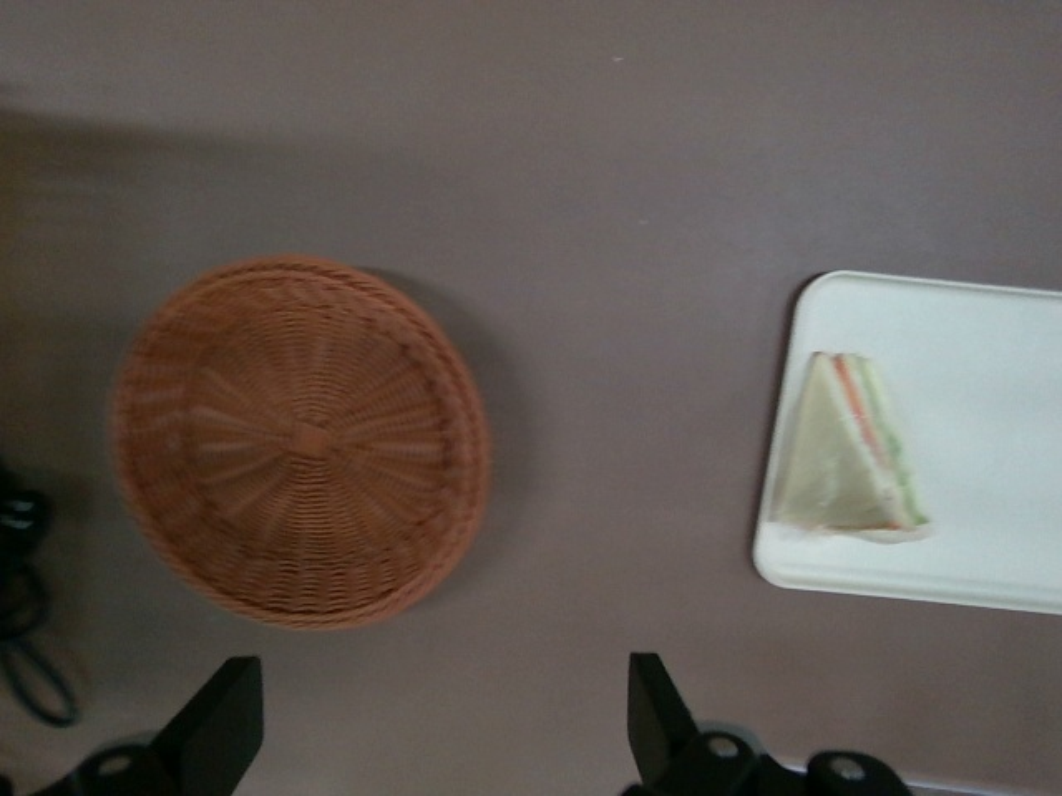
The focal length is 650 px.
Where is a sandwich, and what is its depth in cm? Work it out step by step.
Pixel: (850, 450)
Edge pixels: (847, 532), (872, 365)
Size in pixels = sqrt((872 - 847)^2 + (532 - 365)^2) = 169 px
Actual size ≈ 13.5 cm
Distance from the camera = focal length * actual size / size in pixels = 650 * 13.5 / 169 = 51.9 cm
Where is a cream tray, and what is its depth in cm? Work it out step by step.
Pixel: (996, 413)
Edge pixels: (905, 598), (935, 281)
Size in pixels = sqrt((935 - 905)^2 + (598 - 281)^2) = 318 px
Actual size ≈ 26.7 cm
Distance from the camera = focal length * actual size / size in pixels = 650 * 26.7 / 318 = 54.6 cm
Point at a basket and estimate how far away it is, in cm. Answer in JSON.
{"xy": [299, 438], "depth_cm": 52.7}
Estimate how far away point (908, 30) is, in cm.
46.8
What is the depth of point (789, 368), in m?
0.512
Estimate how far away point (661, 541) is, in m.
0.549
